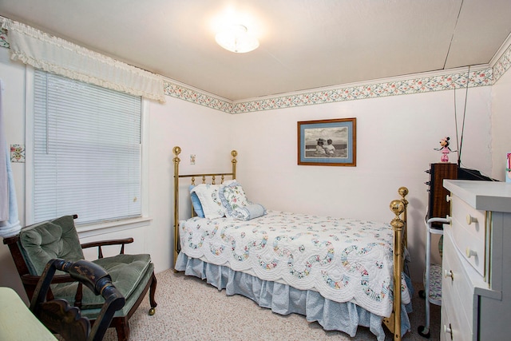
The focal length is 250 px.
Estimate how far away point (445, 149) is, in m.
2.311
